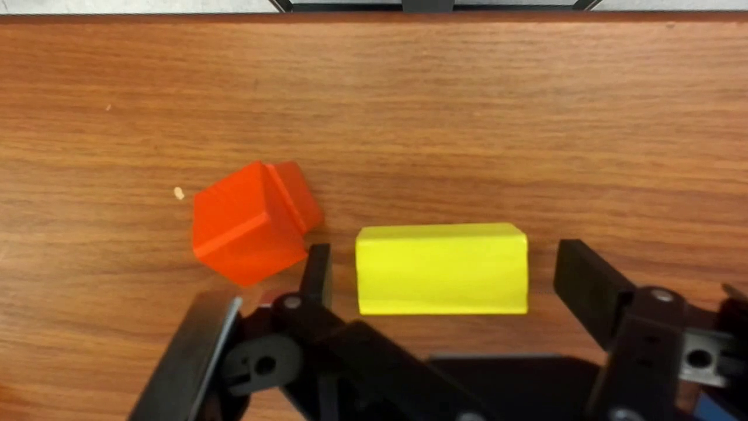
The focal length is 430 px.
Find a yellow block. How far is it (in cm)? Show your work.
Location: (435, 269)
Opposite edges: (356, 269), (527, 268)
Apparent size = √((527 - 356)² + (269 - 268)²) = 171 px
Real size ≈ 6.1 cm
Distance = focal length · real size / apparent size = 430 · 6.1 / 171 = 15.3 cm
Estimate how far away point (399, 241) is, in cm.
15.6
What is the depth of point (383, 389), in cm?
7.9
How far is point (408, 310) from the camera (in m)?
0.16
